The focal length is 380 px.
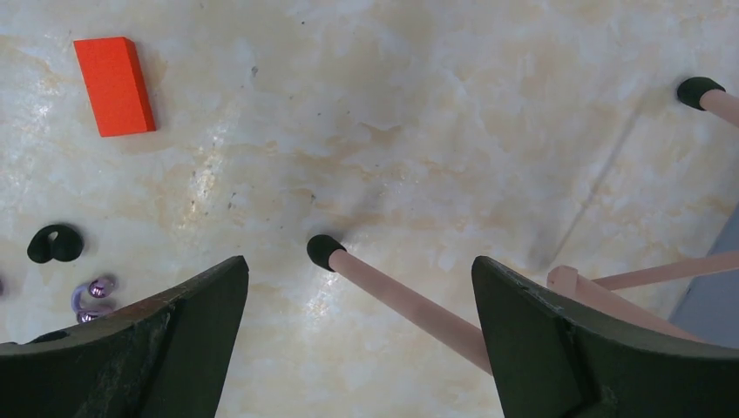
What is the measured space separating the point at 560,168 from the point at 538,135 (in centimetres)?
3.1

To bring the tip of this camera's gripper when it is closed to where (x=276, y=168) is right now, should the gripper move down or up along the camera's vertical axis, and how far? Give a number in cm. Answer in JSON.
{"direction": "up", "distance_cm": 4.8}

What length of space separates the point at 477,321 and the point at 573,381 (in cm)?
21.6

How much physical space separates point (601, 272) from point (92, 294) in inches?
14.18

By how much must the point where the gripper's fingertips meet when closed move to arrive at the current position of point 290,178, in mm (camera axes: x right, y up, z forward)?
(-47, 41, 92)

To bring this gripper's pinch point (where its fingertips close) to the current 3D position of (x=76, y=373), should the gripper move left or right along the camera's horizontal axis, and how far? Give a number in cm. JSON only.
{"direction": "left", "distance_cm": 4.4}

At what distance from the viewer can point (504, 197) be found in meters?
0.27

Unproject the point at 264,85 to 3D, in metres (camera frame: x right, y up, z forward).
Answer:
(-0.064, 0.076, 0.227)

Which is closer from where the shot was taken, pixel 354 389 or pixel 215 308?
pixel 215 308

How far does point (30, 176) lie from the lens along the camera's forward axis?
0.22m

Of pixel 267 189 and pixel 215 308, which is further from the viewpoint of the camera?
pixel 267 189

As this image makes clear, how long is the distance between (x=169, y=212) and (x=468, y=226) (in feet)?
0.65

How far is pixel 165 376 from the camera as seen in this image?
8.8 centimetres

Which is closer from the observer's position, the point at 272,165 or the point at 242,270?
the point at 242,270

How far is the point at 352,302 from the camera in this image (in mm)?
266

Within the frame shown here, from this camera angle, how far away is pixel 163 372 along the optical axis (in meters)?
0.09

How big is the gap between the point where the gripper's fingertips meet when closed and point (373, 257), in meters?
0.11

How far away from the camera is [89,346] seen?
6.4 cm

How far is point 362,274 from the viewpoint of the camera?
0.20m

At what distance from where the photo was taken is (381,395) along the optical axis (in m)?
0.29

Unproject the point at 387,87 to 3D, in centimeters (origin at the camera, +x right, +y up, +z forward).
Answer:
(1.1, 7.9, 23.9)

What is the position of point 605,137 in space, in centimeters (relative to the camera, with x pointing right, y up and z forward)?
(17.1, 5.4, 27.2)

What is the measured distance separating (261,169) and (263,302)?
0.09 m

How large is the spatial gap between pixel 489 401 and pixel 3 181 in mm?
363

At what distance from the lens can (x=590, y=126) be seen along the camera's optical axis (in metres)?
0.27

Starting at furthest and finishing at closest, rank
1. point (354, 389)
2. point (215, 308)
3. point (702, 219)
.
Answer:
point (702, 219), point (354, 389), point (215, 308)

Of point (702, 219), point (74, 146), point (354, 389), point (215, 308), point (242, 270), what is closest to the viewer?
point (215, 308)
